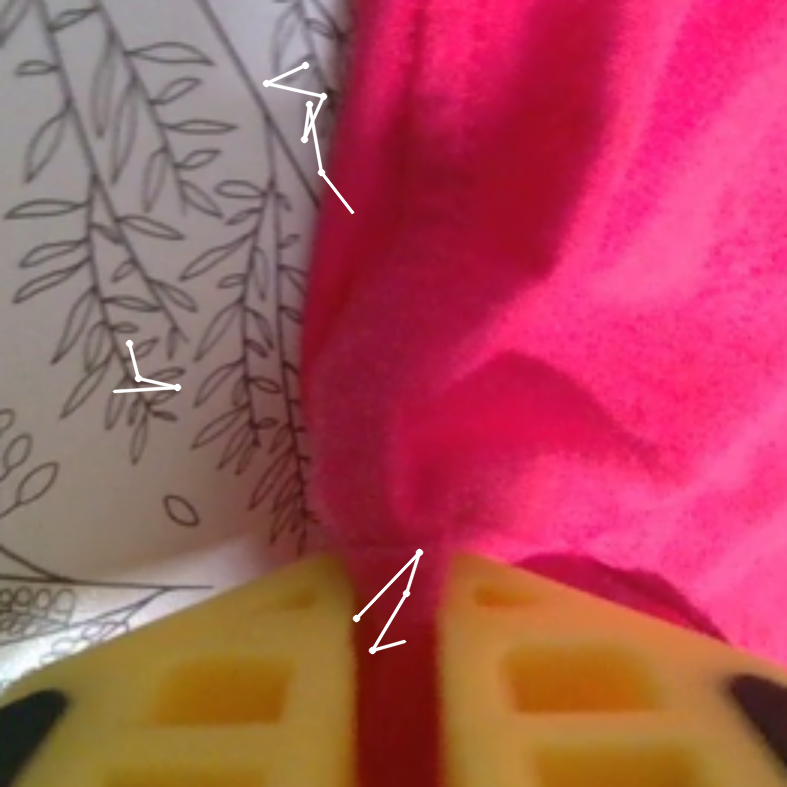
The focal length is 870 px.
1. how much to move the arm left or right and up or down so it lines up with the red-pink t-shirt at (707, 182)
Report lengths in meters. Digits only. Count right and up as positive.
(+0.050, +0.025)
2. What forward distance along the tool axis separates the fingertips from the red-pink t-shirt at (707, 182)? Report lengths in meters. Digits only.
0.060
